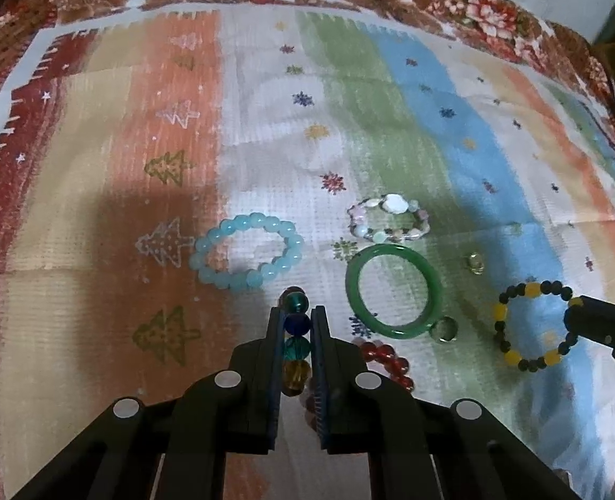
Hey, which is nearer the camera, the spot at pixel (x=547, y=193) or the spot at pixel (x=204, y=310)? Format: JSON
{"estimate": "spot at pixel (x=204, y=310)"}
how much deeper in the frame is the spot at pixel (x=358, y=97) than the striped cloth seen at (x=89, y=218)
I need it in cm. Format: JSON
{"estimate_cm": 13.0}
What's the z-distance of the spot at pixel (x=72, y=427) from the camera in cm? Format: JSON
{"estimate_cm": 14.0}
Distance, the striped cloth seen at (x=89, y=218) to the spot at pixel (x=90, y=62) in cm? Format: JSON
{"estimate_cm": 24.8}
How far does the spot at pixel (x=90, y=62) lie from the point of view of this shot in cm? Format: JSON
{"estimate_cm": 29.1}
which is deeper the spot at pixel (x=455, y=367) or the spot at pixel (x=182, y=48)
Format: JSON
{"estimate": "spot at pixel (x=182, y=48)"}
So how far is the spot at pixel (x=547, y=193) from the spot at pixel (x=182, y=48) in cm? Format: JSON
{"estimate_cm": 50.4}
